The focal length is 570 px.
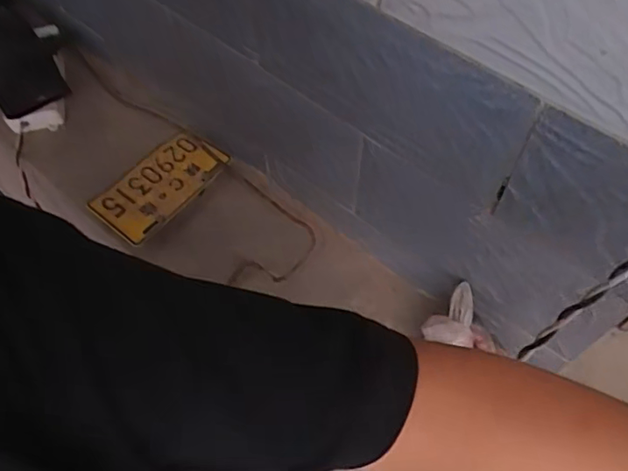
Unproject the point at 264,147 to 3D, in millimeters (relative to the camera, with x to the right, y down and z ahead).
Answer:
(-66, -116, 745)

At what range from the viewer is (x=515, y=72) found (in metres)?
0.375

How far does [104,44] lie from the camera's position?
0.841 m

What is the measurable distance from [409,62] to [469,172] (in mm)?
109

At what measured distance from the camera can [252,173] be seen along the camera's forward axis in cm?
75.8

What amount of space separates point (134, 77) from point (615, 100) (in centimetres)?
70.0

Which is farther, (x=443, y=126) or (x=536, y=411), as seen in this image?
(x=443, y=126)

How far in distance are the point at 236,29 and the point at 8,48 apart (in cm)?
46.2

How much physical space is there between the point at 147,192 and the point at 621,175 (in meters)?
0.585

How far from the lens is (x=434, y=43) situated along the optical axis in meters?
0.411

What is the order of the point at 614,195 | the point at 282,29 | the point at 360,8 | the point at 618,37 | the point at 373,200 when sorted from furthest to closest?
the point at 373,200
the point at 282,29
the point at 360,8
the point at 614,195
the point at 618,37

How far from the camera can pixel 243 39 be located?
59.6cm

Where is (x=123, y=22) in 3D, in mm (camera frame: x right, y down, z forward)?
(-256, -286, 759)

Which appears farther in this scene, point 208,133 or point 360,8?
point 208,133

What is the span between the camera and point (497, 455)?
0.252 metres

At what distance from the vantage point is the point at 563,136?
1.266 ft

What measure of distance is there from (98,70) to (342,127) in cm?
51.8

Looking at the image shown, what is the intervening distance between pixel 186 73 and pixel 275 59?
0.692 feet

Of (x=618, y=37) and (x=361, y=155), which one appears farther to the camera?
(x=361, y=155)

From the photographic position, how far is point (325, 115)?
0.577 meters

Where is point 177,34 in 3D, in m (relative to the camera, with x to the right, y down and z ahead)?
(-0.166, -0.245, 0.688)

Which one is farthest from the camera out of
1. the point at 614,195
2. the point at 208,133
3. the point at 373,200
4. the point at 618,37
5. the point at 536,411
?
the point at 208,133

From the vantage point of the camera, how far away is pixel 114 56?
2.795 ft
